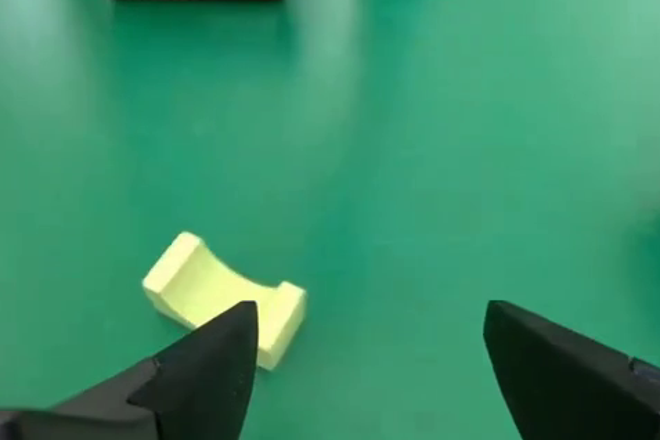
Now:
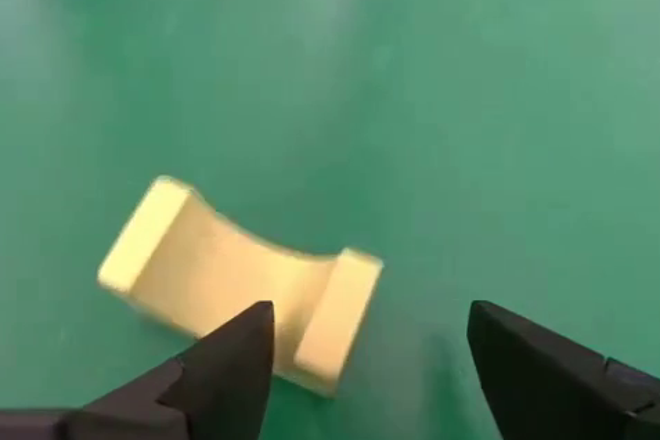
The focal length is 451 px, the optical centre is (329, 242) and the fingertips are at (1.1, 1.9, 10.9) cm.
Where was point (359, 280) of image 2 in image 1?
[287, 301]
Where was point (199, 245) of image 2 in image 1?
[202, 273]
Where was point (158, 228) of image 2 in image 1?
[179, 261]
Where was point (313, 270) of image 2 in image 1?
[267, 294]
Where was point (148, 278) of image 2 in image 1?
[170, 288]
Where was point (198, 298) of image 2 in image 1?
[196, 303]
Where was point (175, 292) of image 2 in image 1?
[183, 298]
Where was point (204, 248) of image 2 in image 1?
[204, 275]
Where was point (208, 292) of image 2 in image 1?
[202, 301]
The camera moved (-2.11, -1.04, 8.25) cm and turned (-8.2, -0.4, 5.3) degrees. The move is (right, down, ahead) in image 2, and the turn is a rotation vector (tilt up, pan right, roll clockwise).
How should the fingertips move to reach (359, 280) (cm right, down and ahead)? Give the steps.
In image 1: (287, 301)
Lens distortion: small
With the camera's turn undone = (287, 301) rotated by (8.2, 0.4, -5.3) degrees = (293, 240)
Parallax in x = 293 - 359 = -66 px
Pixels from centre = 293 - 329 = -36 px
Depth = (focal length * move right - pixels from centre * move ahead) / parallax = (451 * (-2.11) - (-36) * 8.25) / (-66) = (-951.61 - (-297)) / (-66) = -654.61 / (-66) = 9.9 cm
Right of the camera = (x - centre x) * depth / focal length = (359 - 329) * 9.9 / 451 = 0.7 cm
Down from the camera = (y - centre y) * depth / focal length = (280 - 242) * 9.9 / 451 = 0.8 cm
Offset = (right, down, depth) - fingertips = (0.7, 0.8, 9.9) - (1.1, 1.9, 10.9) = (-0.4, -1.1, -1.0) cm
Would the fingertips close on that exact spot? maybe
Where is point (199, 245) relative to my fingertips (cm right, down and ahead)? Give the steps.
In image 1: (202, 273)
Lens distortion: small
With the camera's turn undone = (202, 273) rotated by (8.2, 0.4, -5.3) degrees = (206, 220)
Parallax in y = 220 - 245 = -25 px
Pixels from centre = 220 - 242 = -22 px
Depth = (focal length * move down - pixels from centre * move ahead) / parallax = (451 * (-1.04) - (-22) * 8.25) / (-25) = (-469.04 - (-181.5)) / (-25) = -287.54 / (-25) = 11.5 cm
Right of the camera = (x - centre x) * depth / focal length = (199 - 329) * 11.5 / 451 = -3.3 cm
Down from the camera = (y - centre y) * depth / focal length = (245 - 242) * 11.5 / 451 = 0.1 cm
Offset = (right, down, depth) - fingertips = (-3.3, 0.1, 11.5) - (1.1, 1.9, 10.9) = (-4.4, -1.8, 0.6) cm
Would the fingertips close on that exact spot? maybe
